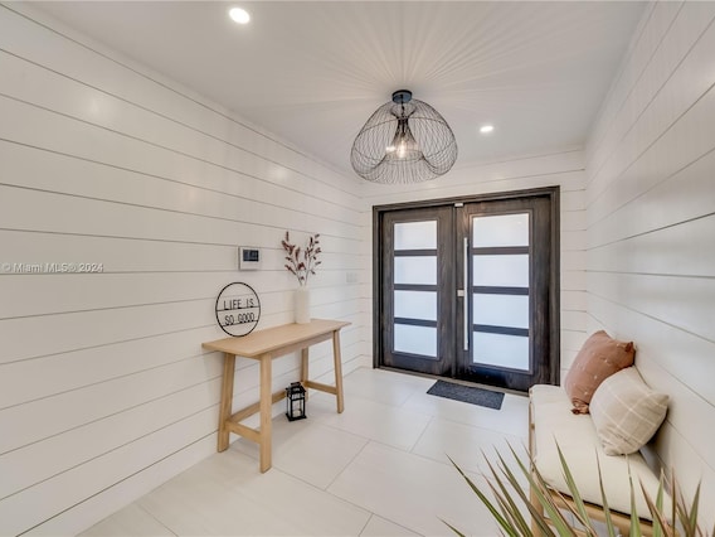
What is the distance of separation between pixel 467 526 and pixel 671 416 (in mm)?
1034

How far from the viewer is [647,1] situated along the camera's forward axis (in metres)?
1.44

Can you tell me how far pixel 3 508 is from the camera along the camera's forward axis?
1.28 metres

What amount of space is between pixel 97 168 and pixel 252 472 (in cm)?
196

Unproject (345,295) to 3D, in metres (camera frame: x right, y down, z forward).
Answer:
(-0.15, 0.32, 3.73)

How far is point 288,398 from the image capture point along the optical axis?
2653 millimetres

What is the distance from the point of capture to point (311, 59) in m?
1.78

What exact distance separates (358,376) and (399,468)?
1.68 meters

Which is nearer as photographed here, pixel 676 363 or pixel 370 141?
pixel 676 363

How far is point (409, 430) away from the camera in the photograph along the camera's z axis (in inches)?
98.7

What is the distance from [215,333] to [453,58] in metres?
2.27

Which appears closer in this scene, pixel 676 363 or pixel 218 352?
pixel 676 363

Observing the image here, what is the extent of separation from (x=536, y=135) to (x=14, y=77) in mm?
3415

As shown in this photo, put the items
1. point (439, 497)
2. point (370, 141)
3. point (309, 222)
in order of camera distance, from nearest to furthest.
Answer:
point (439, 497) → point (370, 141) → point (309, 222)

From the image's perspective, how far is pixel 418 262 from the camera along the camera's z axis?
3.79 metres

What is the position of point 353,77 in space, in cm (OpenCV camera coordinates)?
(-3, -117, 194)

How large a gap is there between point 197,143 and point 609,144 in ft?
8.91

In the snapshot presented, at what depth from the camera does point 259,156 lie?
254cm

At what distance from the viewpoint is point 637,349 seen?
163 centimetres

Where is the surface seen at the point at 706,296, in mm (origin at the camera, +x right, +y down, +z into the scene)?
(1101, 90, 1049)

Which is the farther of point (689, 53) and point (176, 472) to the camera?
point (176, 472)

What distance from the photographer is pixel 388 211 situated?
3931 mm

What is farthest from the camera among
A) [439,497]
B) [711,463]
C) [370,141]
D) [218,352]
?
[370,141]
